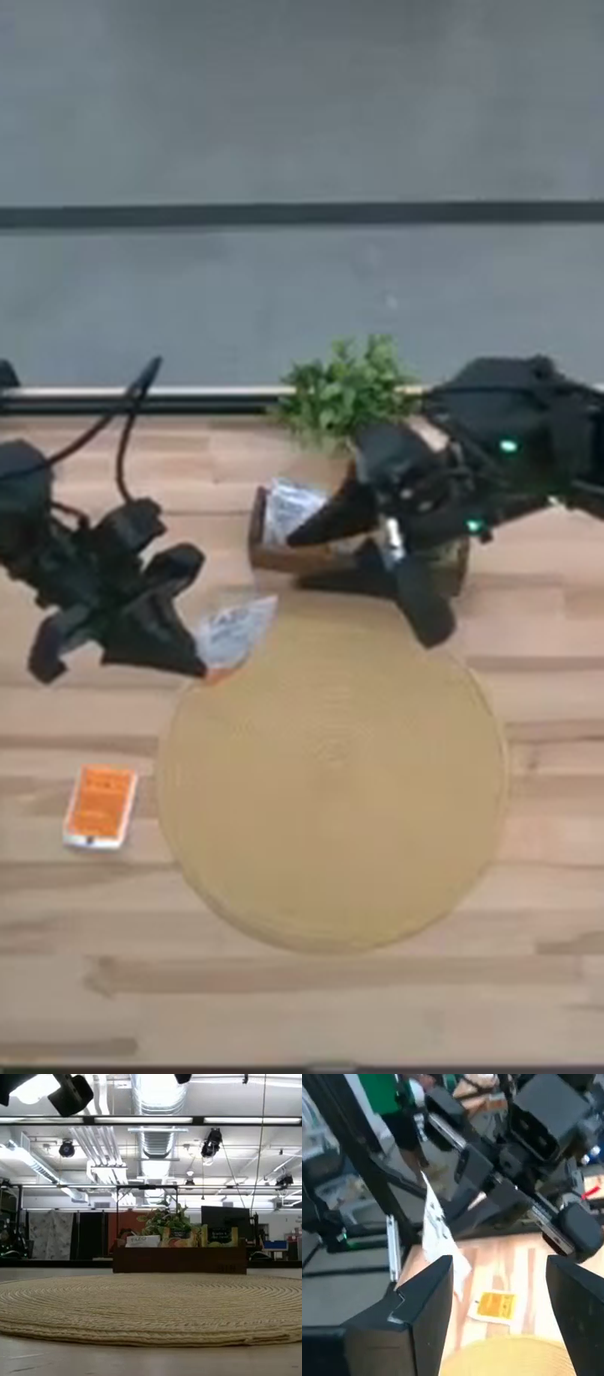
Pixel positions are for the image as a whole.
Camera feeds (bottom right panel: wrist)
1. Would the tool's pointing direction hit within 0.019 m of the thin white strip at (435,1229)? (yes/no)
no
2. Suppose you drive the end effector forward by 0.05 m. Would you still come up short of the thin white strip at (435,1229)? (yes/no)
yes
